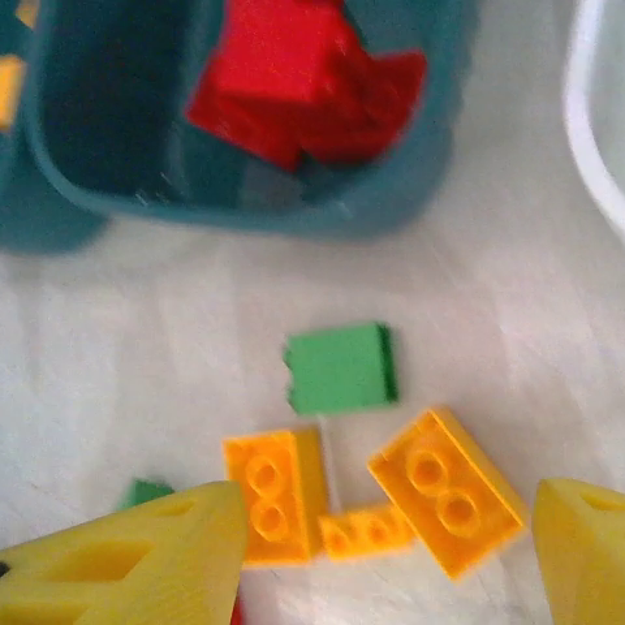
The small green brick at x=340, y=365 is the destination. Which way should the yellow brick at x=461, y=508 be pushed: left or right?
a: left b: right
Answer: a
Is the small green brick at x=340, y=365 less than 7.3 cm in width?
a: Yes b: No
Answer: a
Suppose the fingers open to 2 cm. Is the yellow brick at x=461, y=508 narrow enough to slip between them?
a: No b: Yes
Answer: a
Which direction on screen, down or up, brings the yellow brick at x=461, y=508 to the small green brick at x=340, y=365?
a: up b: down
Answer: a
